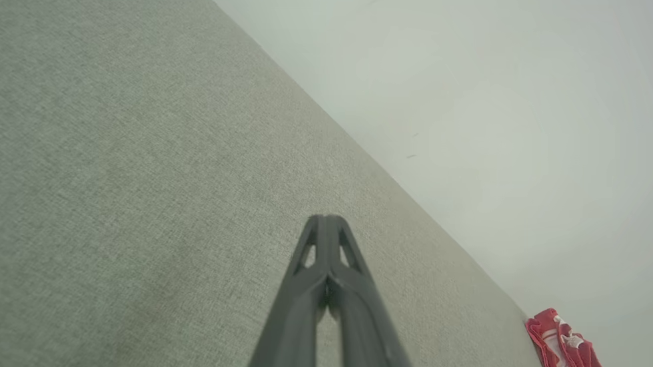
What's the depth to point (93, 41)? About 21.6 cm.
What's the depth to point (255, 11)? About 57.9 cm.
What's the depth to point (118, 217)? About 15.9 cm.
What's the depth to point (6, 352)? About 10.3 cm.
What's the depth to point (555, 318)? About 56.7 cm.
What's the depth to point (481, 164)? About 69.2 cm.
